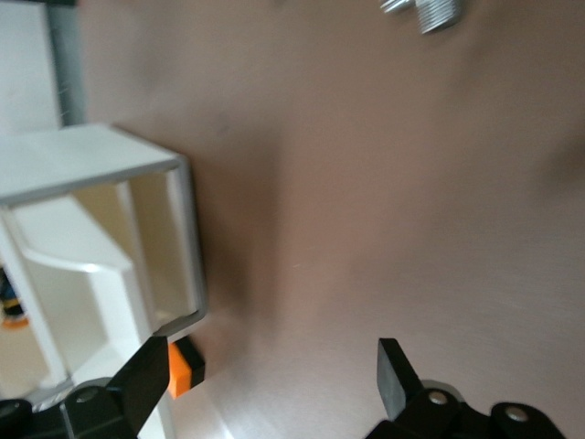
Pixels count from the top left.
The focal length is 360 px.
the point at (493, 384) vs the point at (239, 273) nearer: The point at (493, 384)
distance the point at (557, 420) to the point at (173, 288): 51.4 centimeters
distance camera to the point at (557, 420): 22.1 centimeters
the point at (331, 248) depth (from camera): 33.0 centimeters
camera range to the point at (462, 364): 26.0 centimeters
